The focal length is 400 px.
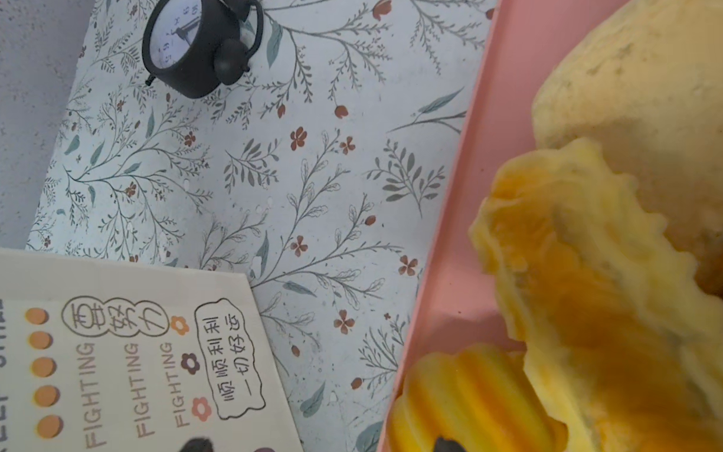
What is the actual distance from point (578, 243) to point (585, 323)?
1.08 inches

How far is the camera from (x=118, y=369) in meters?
0.177

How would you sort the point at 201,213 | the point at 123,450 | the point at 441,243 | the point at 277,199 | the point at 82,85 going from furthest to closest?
the point at 82,85 > the point at 201,213 > the point at 277,199 > the point at 441,243 > the point at 123,450

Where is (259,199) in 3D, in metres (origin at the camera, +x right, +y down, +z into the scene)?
(-0.081, -0.020, 0.308)

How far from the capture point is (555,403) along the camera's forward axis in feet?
0.533

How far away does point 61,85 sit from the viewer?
1.774 feet

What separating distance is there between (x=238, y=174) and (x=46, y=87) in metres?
0.424

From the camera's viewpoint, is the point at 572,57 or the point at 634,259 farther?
the point at 572,57

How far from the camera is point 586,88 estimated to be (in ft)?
0.596

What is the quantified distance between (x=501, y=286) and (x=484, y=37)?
15.7cm

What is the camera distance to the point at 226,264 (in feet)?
1.019

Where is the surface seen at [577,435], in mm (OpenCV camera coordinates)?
(82, 75, 159)

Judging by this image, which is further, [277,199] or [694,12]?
[277,199]

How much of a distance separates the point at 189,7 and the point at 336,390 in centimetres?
32.0

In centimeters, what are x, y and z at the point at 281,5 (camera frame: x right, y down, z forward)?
(-7.1, -17.7, 34.1)

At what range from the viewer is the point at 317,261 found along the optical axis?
274 millimetres

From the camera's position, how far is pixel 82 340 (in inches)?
6.68

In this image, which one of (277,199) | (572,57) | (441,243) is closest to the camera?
(572,57)

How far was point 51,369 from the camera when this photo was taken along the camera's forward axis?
15.3cm

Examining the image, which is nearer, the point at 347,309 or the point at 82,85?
the point at 347,309

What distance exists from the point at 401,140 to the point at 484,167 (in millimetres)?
59

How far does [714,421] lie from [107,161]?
50.1 cm

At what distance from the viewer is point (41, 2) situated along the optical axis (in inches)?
19.93
